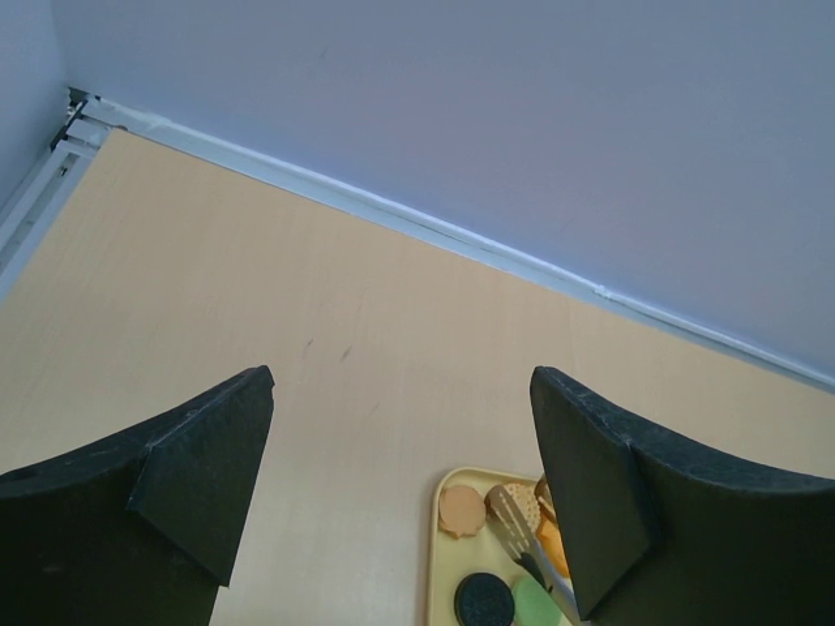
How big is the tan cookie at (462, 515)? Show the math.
Real size ≈ 4.1 cm
Endpoints: (462, 484), (462, 536)
Size in the image = 536 - 484 = 52 px
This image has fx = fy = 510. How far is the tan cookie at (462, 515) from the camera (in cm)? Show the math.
Distance = focal length × real size / size in the image = 510 × 4.1 / 52 = 40.2 cm
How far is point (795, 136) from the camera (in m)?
0.449
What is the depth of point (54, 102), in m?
0.457
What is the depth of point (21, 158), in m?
0.428
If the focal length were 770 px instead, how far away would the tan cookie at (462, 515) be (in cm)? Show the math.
Distance = focal length × real size / size in the image = 770 × 4.1 / 52 = 60.7 cm
